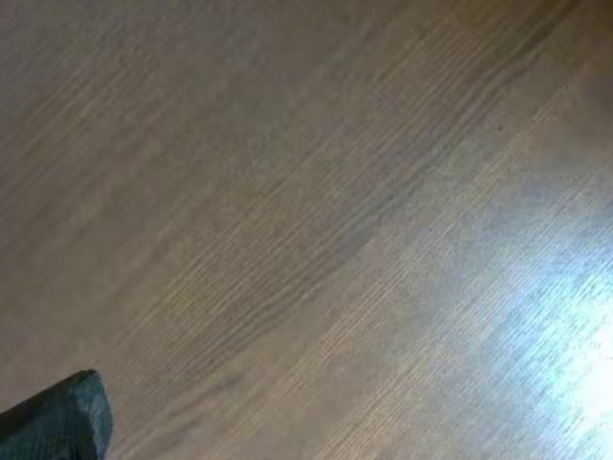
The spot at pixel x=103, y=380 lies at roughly 33.9 cm from the camera.
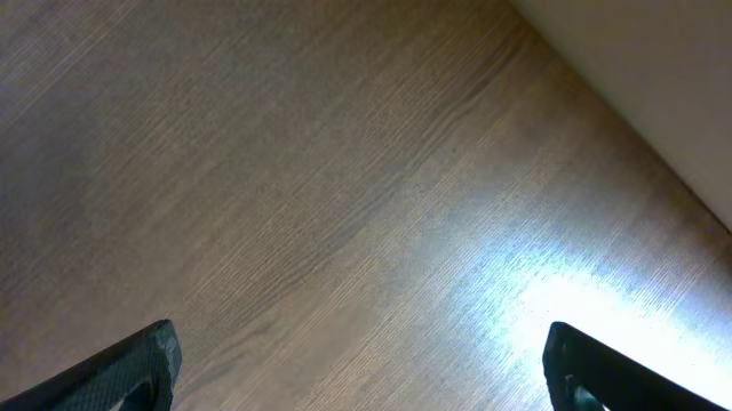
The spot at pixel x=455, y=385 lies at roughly 34.7 cm from the camera.
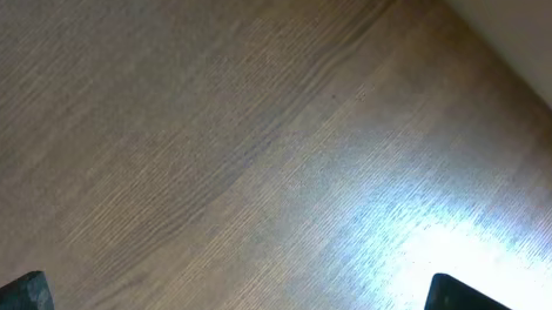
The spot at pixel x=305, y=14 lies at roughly 34.8 cm from the camera.
